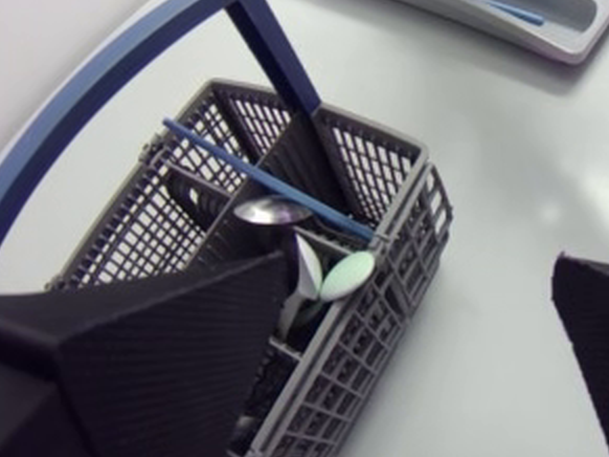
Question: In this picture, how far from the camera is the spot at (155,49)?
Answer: Roughly 5.9 inches

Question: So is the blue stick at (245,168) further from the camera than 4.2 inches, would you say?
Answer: Yep

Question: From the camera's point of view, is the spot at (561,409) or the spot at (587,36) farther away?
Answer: The spot at (587,36)

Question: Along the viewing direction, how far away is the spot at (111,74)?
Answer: Roughly 5.6 inches

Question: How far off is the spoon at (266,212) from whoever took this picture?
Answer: Roughly 8.5 inches

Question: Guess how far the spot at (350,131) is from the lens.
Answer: Roughly 9.2 inches

